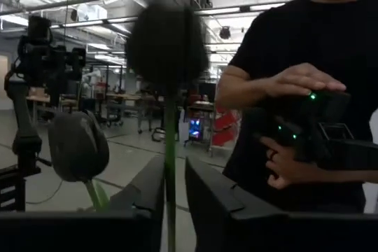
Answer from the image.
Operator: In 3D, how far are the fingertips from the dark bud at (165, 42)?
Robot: The dark bud at (165, 42) is 0.057 meters away.
